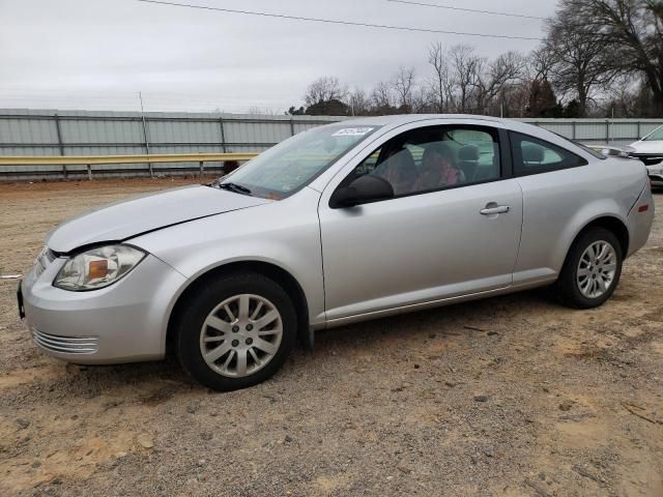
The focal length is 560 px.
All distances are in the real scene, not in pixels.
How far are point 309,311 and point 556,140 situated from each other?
8.00 ft

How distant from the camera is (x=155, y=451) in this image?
2590mm

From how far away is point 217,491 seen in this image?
2.30m

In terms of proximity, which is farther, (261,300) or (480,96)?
(480,96)

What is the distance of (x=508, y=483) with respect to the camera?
2.32m

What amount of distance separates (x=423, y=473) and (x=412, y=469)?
5 cm

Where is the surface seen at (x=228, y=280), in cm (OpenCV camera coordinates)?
(-56, 17, 299)

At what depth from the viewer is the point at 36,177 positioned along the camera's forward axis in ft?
62.5

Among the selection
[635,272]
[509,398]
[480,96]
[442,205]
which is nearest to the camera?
[509,398]

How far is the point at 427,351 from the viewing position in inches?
145

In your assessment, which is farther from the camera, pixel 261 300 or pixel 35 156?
pixel 35 156

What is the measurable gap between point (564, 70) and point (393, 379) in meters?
48.9

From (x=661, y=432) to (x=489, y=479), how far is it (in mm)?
974

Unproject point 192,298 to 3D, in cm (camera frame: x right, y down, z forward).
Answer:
(-74, 27, 295)

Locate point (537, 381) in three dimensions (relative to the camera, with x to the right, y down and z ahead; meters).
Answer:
(1.19, 0.77, 3.22)

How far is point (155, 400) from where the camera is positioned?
309 centimetres

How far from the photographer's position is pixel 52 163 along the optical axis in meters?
18.4

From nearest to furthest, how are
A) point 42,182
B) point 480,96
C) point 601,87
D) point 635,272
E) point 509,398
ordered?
1. point 509,398
2. point 635,272
3. point 42,182
4. point 601,87
5. point 480,96

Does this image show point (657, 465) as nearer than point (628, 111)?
Yes

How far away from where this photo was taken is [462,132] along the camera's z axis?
156 inches

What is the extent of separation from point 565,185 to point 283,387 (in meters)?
2.53

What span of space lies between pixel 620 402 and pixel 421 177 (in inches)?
68.8

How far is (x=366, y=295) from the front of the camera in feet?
11.2
